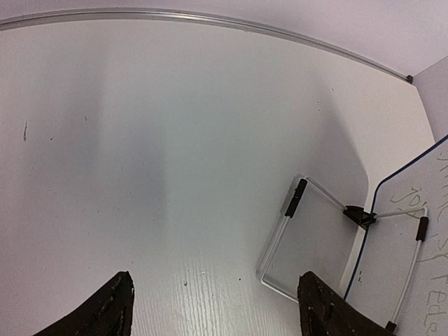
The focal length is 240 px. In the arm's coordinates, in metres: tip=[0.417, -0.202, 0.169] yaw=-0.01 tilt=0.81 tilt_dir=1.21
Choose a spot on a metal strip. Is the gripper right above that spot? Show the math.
Metal strip: at (211, 18)
Where the gripper would land: (167, 254)
Offset right in the image ≈ 0.044 m
Offset up in the image ≈ 0.374 m
Image right, in the arm's axes = (cos(yaw), sin(yaw)) = (cos(-0.01), sin(-0.01)) = (1.000, -0.010)
Image up, in the arm's axes = (-sin(yaw), cos(yaw)) = (0.010, 1.000)
Move = offset right × image right + offset up × image up = 0.044 × (1.000, -0.010) + 0.374 × (0.010, 1.000) = (0.048, 0.374) m
Goal = tip + move = (0.417, -0.202) + (0.048, 0.374) = (0.465, 0.172) m
Distance to move = √(0.048² + 0.374²) = 0.377 m
Lined up (within 0.02 m)? 0.377 ≥ 0.02, so no
